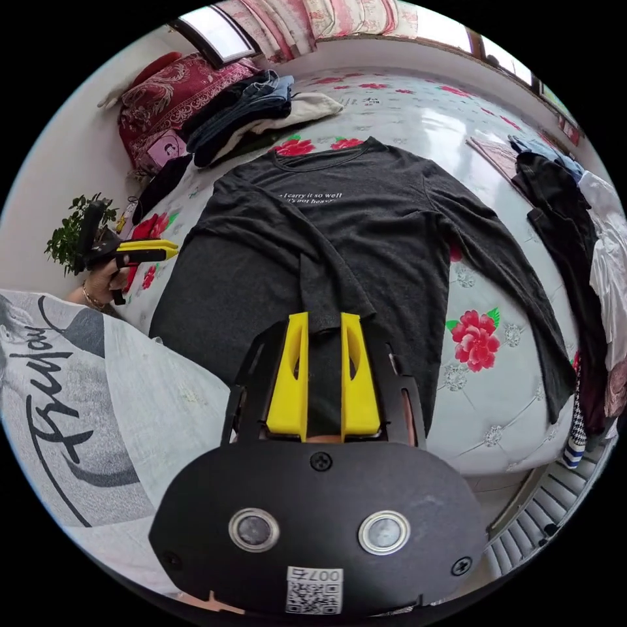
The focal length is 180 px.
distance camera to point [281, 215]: 11.6 in
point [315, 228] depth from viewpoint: 10.4 in
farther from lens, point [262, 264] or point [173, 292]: point [173, 292]
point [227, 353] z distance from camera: 10.6 in
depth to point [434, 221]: 8.0 in
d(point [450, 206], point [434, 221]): 2.7 in
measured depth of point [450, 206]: 8.4 in
